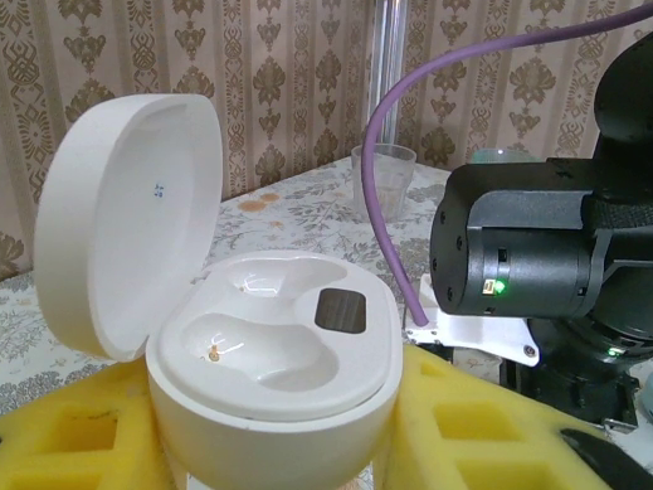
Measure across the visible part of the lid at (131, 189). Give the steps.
Physical span: about 3.7 cm
Endpoints: (104, 355), (147, 95)
Span in the image = sqrt((147 - 104)^2 + (355 - 95)^2) = 264 px
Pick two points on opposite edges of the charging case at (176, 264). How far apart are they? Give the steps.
Physical span: about 5.9 cm
Endpoints: (61, 144), (366, 462)
Span in the image = sqrt((366 - 61)^2 + (462 - 144)^2) = 441 px
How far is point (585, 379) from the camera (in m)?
0.272
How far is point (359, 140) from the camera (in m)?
0.959
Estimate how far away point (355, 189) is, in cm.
66.2
